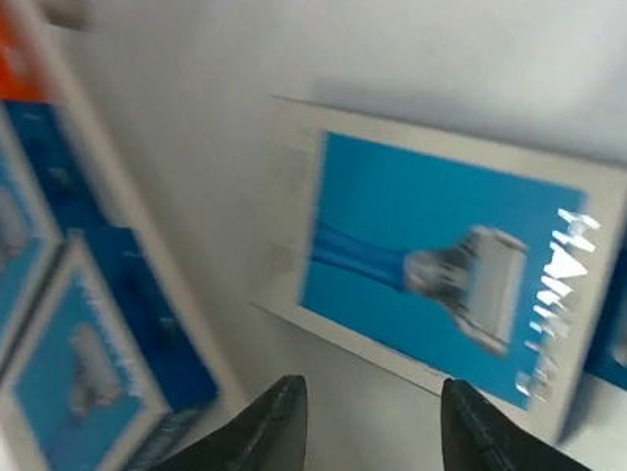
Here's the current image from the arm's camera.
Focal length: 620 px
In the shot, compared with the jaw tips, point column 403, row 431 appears lower.
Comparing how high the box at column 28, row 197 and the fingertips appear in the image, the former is higher.
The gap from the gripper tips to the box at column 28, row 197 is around 28.5 centimetres.
